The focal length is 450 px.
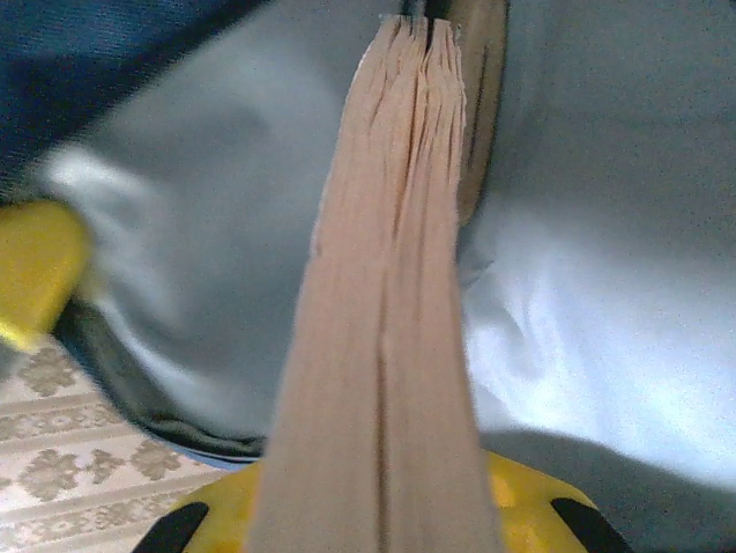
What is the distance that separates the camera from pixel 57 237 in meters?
0.129

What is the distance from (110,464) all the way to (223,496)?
2.375 ft

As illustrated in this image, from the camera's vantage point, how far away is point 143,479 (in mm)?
661

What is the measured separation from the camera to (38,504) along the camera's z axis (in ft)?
2.015

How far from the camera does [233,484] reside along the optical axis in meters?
0.068

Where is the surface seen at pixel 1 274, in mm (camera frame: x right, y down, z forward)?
(-95, 0, 117)

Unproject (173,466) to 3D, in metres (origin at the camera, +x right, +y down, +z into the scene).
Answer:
(-0.293, 0.286, 0.677)

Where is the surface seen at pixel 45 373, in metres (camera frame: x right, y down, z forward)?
(-0.459, 0.137, 0.640)

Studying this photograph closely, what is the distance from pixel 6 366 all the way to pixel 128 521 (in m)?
0.663

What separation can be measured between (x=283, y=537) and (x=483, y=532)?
0.085 feet

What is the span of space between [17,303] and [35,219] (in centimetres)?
2.4

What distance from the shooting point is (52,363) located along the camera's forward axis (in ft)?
2.115

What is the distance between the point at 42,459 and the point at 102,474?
80 mm

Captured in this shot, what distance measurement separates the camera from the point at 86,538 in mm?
627

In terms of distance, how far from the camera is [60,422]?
25.09 inches

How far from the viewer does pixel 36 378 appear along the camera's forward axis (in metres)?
0.635

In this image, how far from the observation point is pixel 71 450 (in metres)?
0.636
